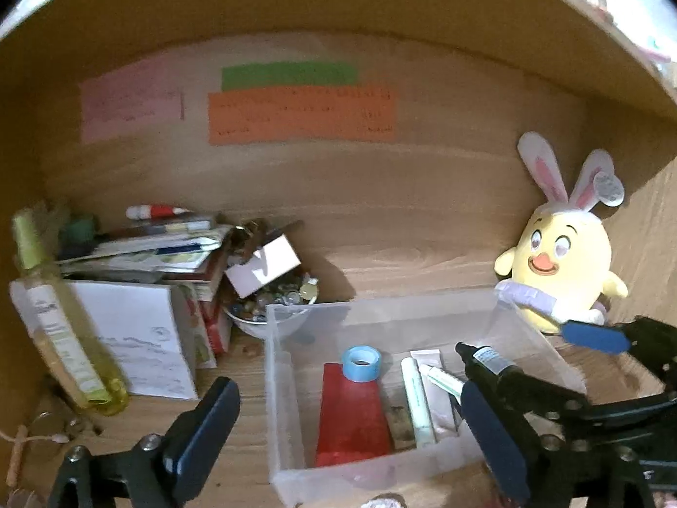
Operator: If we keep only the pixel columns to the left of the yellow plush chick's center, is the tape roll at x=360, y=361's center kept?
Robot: yes
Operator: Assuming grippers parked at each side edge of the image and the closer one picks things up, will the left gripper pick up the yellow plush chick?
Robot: no
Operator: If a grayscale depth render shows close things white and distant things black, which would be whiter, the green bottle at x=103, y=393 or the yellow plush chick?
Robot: the green bottle
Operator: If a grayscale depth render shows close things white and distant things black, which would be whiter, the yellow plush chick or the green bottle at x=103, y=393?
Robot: the green bottle
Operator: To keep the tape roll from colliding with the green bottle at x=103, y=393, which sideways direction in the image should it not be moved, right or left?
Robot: left
